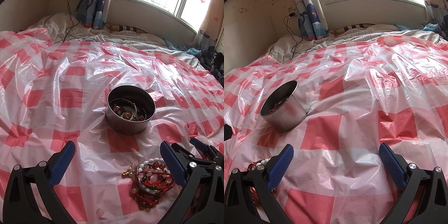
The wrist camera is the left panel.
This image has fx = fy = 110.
Tell me the distance from the viewpoint to the red-and-white checked plastic sheet at (66, 98).
Roughly 22.6 centimetres from the viewpoint.
Could you estimate how far pixel (180, 47) is from the camera?
Close to 93.0 centimetres.
the camera and pixel (119, 124) more than 30 centimetres apart?
No.
Compare the depth of pixel (109, 149) and pixel (159, 48). Which is farther?
Pixel (159, 48), by depth.
I need the actual distance from pixel (106, 185) to the red-and-white checked plastic sheet at (66, 98), not the on-screen one.
Just about 19.4 centimetres.
How far away from the viewer does pixel (129, 88) sit?
Looks like 23.2 centimetres.
What distance separates pixel (106, 185) from the camera?
Looks like 12.3 centimetres.
